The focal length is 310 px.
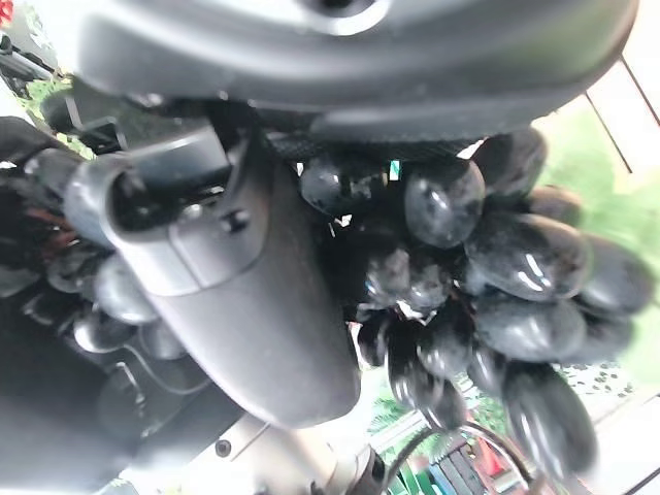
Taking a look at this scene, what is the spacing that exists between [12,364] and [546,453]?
0.14 meters

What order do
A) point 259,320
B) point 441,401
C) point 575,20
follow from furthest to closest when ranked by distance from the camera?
point 441,401, point 259,320, point 575,20

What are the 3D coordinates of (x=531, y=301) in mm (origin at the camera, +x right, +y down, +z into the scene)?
(47, 11, 72)

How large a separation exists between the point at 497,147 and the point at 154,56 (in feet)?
0.24

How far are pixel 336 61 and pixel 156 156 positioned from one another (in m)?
0.04

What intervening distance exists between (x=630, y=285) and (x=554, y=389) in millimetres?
30

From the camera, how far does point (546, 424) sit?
0.07 meters

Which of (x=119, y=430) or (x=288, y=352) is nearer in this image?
(x=288, y=352)

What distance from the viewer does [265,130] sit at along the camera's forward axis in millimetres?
60

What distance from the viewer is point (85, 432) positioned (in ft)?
0.34

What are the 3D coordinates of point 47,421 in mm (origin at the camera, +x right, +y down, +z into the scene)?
(-87, 51, 94)

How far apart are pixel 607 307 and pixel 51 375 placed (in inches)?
6.27

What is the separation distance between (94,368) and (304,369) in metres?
0.09

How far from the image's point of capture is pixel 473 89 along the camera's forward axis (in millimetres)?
45

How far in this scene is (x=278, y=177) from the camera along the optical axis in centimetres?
6.4

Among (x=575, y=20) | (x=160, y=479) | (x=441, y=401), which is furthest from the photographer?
(x=160, y=479)

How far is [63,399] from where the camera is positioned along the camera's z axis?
0.327 ft

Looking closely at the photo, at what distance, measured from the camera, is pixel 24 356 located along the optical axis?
9.4cm

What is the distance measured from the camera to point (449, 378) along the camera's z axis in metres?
0.10

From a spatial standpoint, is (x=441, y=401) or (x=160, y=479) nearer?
(x=441, y=401)

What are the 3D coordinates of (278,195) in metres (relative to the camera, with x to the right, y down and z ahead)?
(-0.010, -0.012, 0.063)

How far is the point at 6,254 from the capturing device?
112 mm
